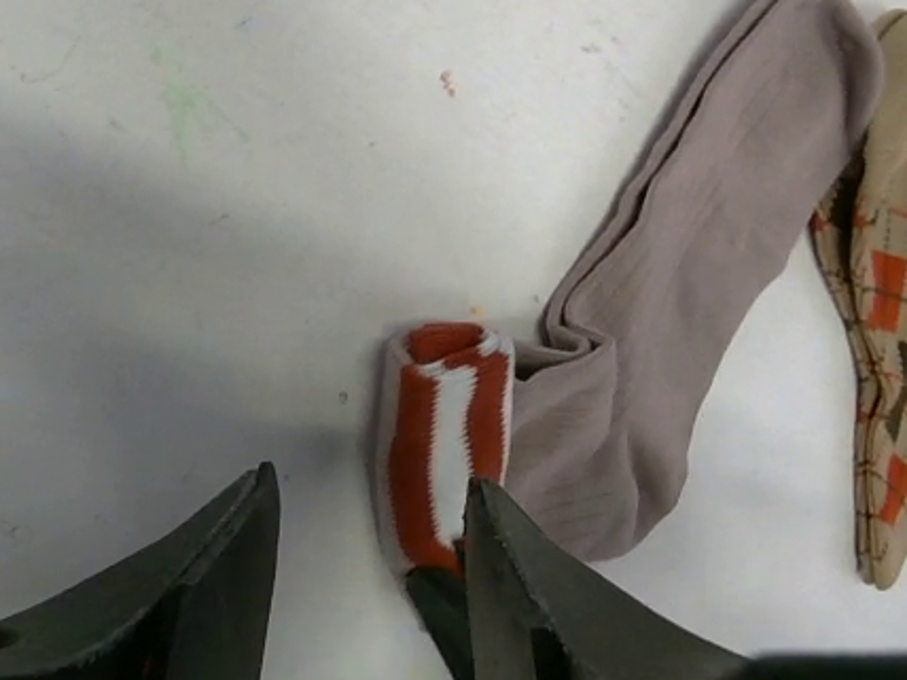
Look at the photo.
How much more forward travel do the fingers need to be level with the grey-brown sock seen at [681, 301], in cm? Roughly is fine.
11

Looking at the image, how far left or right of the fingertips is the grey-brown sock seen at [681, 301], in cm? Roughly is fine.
9 to the right

